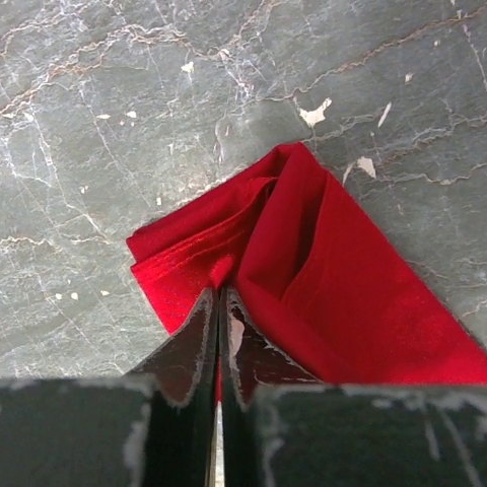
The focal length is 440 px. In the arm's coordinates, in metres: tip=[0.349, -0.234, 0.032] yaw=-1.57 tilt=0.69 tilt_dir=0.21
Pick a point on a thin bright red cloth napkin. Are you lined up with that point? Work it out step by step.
Thin bright red cloth napkin: pixel (276, 235)
Going straight down, the gripper lands at: (228, 282)
Offset right in the image ≈ 0.019 m
Offset up in the image ≈ 0.021 m
Image right, in the arm's axes = (cos(yaw), sin(yaw)) = (cos(-1.57), sin(-1.57)) = (0.001, -1.000)
Image up, in the arm's axes = (-sin(yaw), cos(yaw)) = (1.000, 0.001)
Move = offset right × image right + offset up × image up = 0.019 × (0.001, -1.000) + 0.021 × (1.000, 0.001) = (0.021, -0.019) m
Target = tip + move = (0.349, -0.234) + (0.021, -0.019) = (0.370, -0.253) m
Length of the move = √(0.021² + (-0.019)²) = 0.028 m
Lined up (within 0.02 m)? 0.028 ≥ 0.02, so no
